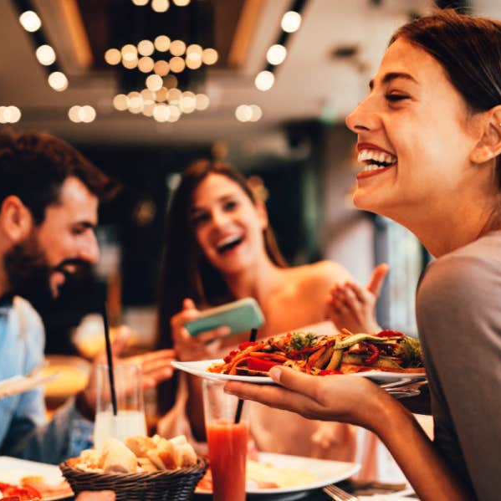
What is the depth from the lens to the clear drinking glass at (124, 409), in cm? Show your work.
Opposite edges: (116, 363), (121, 440)
Physical size across the line of sight ≈ 20.9 cm
Size in pixels = √((121 - 116)² + (440 - 363)²) = 77 px
Focal length ≈ 730 px
Distance from the camera = focal length · physical size / size in pixels = 730 · 20.9 / 77 = 198.1 cm
